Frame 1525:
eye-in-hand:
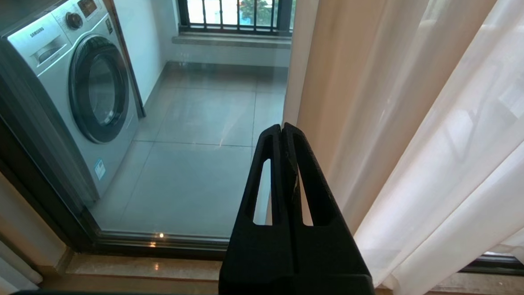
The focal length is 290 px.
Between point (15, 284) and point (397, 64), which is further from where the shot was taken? point (15, 284)
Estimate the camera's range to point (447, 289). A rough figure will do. 118 cm
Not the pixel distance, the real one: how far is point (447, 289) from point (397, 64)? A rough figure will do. 113 cm
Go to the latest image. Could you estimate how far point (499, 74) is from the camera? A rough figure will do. 52 cm
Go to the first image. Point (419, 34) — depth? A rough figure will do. 46 cm
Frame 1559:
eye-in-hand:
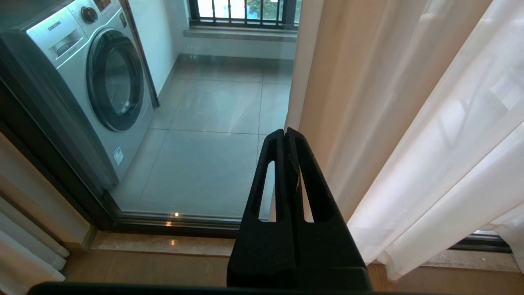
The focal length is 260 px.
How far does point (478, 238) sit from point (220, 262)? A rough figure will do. 121 cm
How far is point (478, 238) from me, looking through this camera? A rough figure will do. 125 cm
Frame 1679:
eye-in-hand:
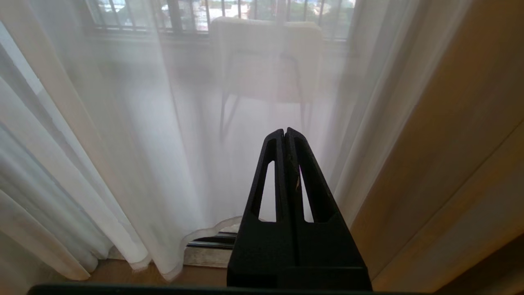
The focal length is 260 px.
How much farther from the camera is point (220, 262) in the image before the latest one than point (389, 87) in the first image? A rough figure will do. 58 cm
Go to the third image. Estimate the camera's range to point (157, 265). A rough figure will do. 99 cm
